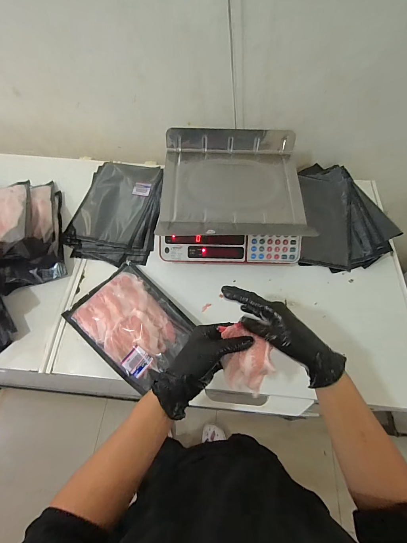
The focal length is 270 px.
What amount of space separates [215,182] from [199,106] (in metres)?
0.263

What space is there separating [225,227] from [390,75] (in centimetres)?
55.9

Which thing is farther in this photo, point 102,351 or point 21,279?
point 21,279

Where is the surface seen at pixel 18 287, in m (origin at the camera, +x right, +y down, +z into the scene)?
(-0.440, 0.037, 0.642)

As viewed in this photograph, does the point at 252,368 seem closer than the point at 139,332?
Yes

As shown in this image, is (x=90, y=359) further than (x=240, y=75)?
No

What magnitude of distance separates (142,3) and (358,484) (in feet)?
3.236

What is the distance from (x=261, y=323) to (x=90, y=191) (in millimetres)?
674

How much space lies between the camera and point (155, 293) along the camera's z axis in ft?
2.107

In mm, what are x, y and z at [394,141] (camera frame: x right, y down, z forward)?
(614, -416, 869)

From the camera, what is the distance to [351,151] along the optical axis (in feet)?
2.780

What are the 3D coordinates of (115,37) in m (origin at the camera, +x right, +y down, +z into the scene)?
(-0.218, -0.577, 0.667)

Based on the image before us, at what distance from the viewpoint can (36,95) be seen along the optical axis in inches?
32.18

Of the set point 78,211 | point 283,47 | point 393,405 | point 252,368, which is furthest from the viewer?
point 78,211

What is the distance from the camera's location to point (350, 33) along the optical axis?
1.975 ft

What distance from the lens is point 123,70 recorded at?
28.53 inches

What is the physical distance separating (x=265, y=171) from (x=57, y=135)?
2.337ft

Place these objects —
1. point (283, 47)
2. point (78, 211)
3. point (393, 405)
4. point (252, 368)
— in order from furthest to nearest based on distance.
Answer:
1. point (78, 211)
2. point (283, 47)
3. point (393, 405)
4. point (252, 368)

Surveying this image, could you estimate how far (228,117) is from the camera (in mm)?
761

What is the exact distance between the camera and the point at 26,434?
1426mm

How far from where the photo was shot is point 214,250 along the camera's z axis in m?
0.669

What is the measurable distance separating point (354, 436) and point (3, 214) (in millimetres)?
837

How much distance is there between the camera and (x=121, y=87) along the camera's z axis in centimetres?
75.9
